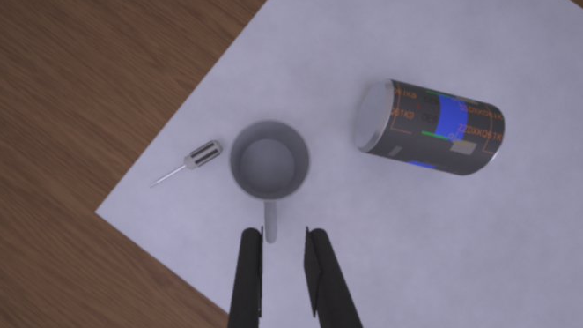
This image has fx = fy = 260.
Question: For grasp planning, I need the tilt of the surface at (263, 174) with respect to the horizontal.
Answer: 0 degrees

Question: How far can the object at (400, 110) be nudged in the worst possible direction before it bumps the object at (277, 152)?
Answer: 2.3 inches

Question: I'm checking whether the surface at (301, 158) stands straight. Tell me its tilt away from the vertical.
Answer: 5 degrees

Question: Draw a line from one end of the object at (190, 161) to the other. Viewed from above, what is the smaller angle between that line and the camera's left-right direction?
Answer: 32 degrees

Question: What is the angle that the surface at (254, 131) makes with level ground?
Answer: 85 degrees

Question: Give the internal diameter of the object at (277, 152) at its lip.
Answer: 2.7 inches

